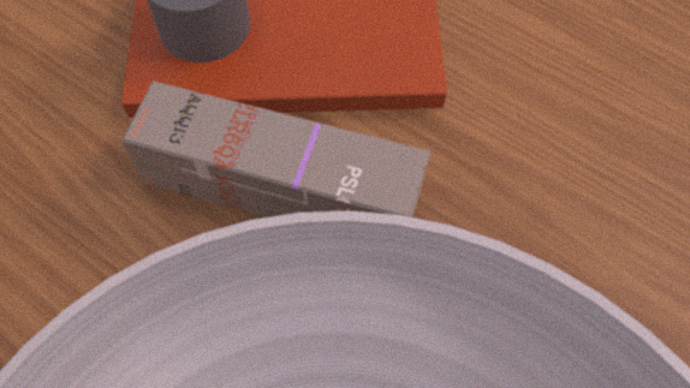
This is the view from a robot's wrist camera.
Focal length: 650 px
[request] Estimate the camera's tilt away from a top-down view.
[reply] 28°
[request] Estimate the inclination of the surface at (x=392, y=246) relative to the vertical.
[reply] 10°
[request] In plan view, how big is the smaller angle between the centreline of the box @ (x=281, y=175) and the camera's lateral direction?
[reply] 17°
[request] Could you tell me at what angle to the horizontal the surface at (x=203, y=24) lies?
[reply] 90°
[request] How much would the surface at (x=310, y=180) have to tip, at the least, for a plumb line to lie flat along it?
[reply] 90°
